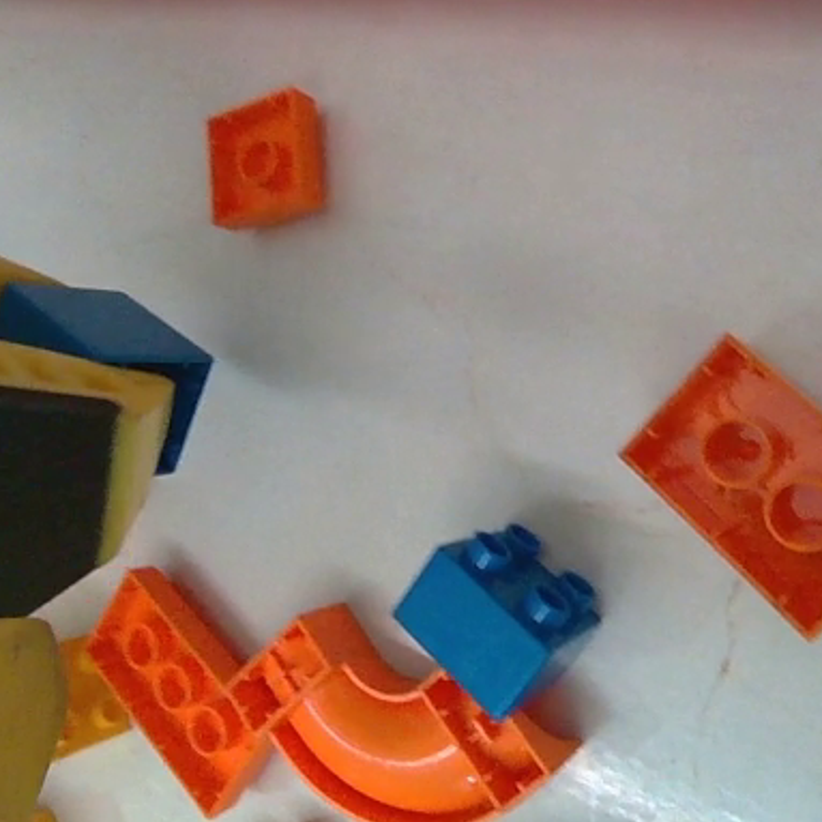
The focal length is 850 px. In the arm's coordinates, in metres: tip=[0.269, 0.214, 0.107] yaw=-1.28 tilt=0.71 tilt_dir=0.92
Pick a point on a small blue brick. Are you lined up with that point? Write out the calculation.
Small blue brick: pixel (503, 621)
Where the gripper would land if it went straight down: (683, 556)
Gap right in the image ~ -0.028 m
Gap up in the image ~ -0.010 m
Image right, in the arm's axes = (cos(yaw), sin(yaw)) = (cos(-1.28), sin(-1.28)) = (0.287, -0.958)
Image up, in the arm's axes = (-sin(yaw), cos(yaw)) = (0.958, 0.287)
Move = gap right * image right + gap up * image up = -0.028 * (0.287, -0.958) + (-0.010) * (0.958, 0.287) = (-0.018, 0.024) m
Target = tip + move = (0.269, 0.214) + (-0.018, 0.024) = (0.251, 0.238) m
Length of the move = sqrt((-0.018)**2 + 0.024**2) = 0.030 m
Lined up (within 0.02 m)? 0.030 >= 0.02, so no
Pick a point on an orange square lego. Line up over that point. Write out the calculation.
Orange square lego: pixel (265, 142)
Where the gripper would land if it went straight down: (683, 556)
Gap right in the image ~ -0.110 m
Gap up in the image ~ 0.105 m
Image right, in the arm's axes = (cos(yaw), sin(yaw)) = (cos(-1.28), sin(-1.28)) = (0.287, -0.958)
Image up, in the arm's axes = (-sin(yaw), cos(yaw)) = (0.958, 0.287)
Move = gap right * image right + gap up * image up = -0.110 * (0.287, -0.958) + 0.105 * (0.958, 0.287) = (0.069, 0.136) m
Target = tip + move = (0.269, 0.214) + (0.069, 0.136) = (0.338, 0.350) m
Length of the move = sqrt(0.069**2 + 0.136**2) = 0.153 m
Lined up before the move (within 0.02 m)? 0.153 >= 0.02, so no
